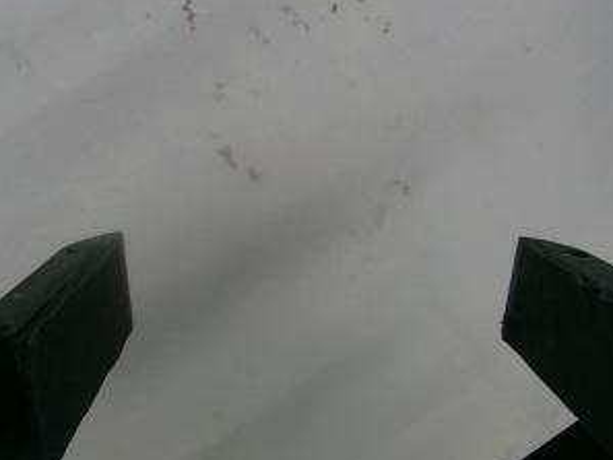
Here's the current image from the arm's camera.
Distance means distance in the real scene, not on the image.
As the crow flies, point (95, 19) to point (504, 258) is 16.0 cm.
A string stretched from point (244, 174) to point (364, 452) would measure 11.3 cm.
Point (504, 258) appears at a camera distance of 17.1 cm.
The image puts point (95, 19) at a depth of 12.8 cm.
